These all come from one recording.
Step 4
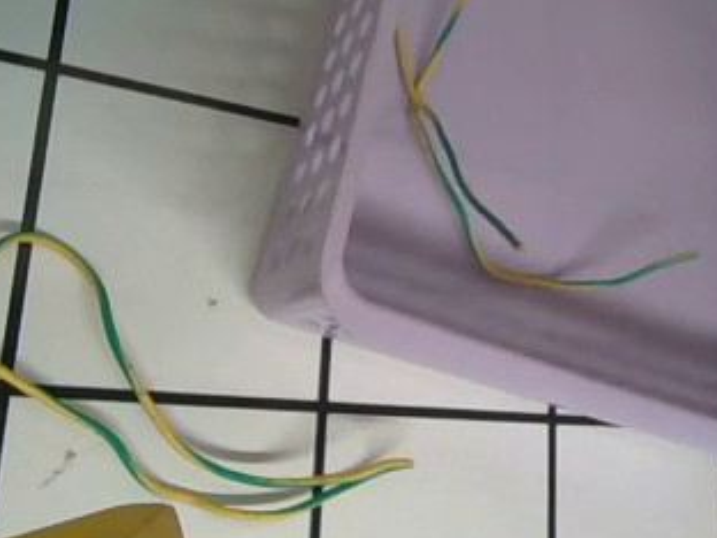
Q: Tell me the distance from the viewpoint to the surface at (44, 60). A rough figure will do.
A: About 30 centimetres.
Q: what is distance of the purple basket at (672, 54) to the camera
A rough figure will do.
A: Roughly 42 centimetres from the viewpoint.
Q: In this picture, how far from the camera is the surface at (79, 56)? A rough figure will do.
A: Roughly 30 centimetres from the viewpoint.
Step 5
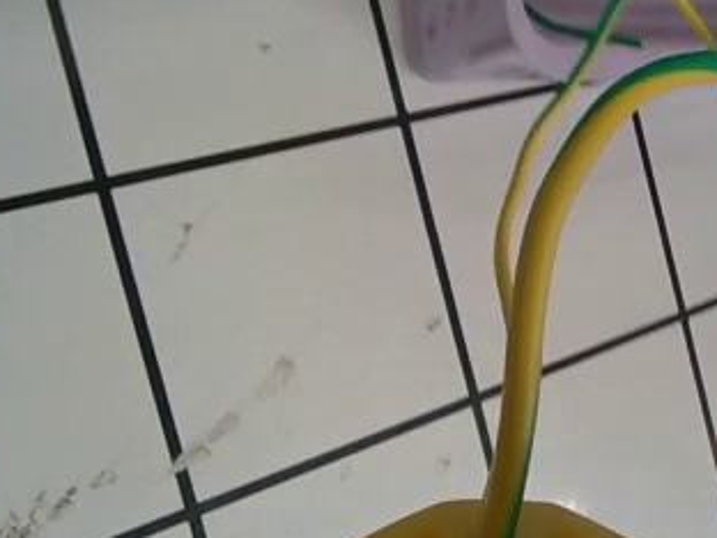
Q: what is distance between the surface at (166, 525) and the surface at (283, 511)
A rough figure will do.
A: roughly 4 centimetres
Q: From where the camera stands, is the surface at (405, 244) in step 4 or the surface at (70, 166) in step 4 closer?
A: The surface at (70, 166) in step 4 is the nearer one.
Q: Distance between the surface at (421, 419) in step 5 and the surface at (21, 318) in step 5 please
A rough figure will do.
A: Roughly 13 centimetres in a straight line.
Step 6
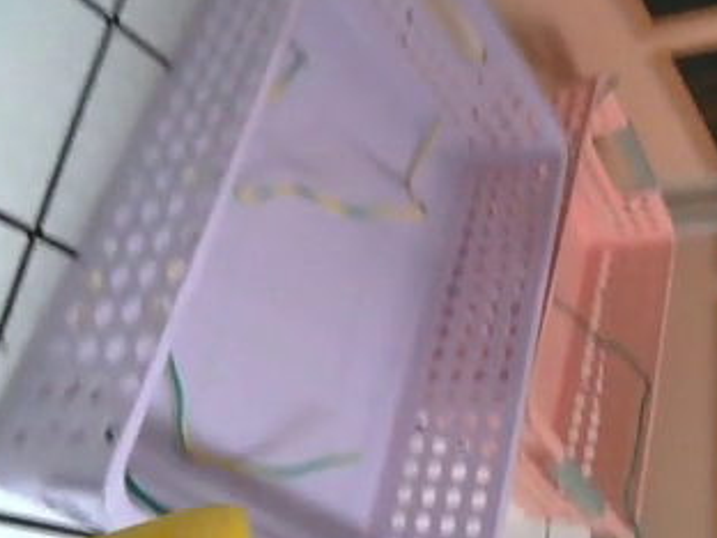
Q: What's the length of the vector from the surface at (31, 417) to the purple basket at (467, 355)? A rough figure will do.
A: Roughly 28 centimetres.
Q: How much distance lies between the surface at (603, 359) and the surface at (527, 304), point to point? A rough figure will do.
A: Estimated: 24 centimetres.
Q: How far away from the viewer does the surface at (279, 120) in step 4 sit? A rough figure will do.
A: Somewhere near 33 centimetres.
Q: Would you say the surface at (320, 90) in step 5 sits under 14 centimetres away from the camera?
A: no
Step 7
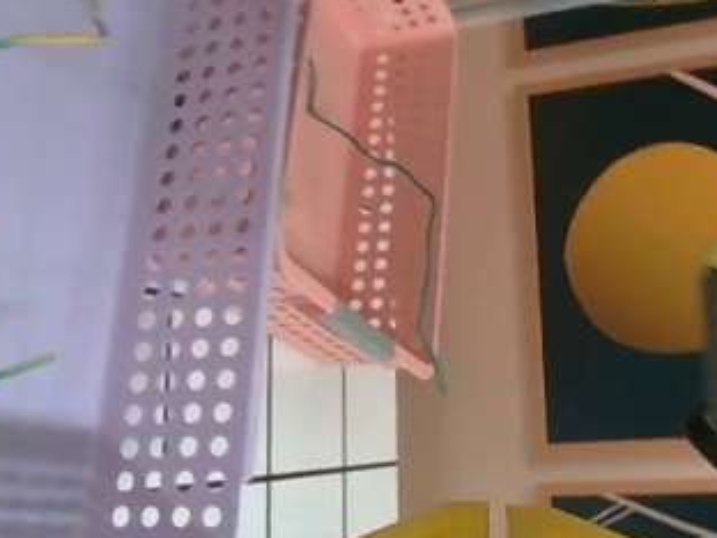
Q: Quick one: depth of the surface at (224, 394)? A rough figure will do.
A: The depth is 42 centimetres.
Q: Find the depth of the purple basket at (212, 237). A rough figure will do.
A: Somewhere near 45 centimetres.
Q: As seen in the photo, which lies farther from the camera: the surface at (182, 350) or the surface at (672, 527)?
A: The surface at (672, 527), I'd say.
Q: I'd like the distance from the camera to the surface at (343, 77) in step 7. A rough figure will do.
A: The camera is 70 centimetres from the surface at (343, 77) in step 7.
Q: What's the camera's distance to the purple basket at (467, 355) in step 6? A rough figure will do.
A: It's about 55 centimetres away.
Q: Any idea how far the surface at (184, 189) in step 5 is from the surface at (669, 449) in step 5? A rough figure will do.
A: 21 centimetres or so.
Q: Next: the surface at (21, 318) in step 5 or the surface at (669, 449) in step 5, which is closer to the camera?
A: The surface at (21, 318) in step 5 is closest.
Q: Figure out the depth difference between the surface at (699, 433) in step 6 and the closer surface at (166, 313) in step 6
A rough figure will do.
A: The gap is 51 centimetres.
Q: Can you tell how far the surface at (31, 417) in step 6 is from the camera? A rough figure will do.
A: Close to 33 centimetres.
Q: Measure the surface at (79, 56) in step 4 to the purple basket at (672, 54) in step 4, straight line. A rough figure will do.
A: Straight line: 27 centimetres.
